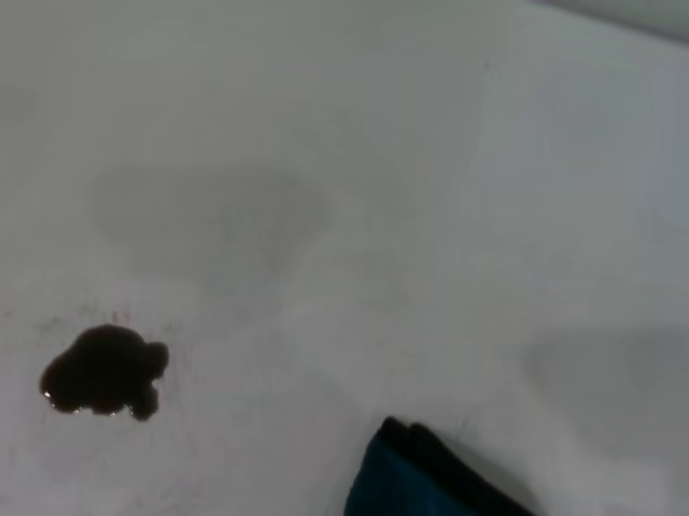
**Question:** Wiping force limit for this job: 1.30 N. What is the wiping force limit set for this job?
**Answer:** The wiping force limit is 1.30 N.

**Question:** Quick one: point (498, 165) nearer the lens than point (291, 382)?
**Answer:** Nope.

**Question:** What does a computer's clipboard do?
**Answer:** It temporarily holds copied or cut data so it can be pasted somewhere else.

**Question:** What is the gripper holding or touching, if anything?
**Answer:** Nothing that can be seen

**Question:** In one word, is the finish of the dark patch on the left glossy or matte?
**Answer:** Glossy

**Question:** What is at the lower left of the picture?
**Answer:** A dark brown spill

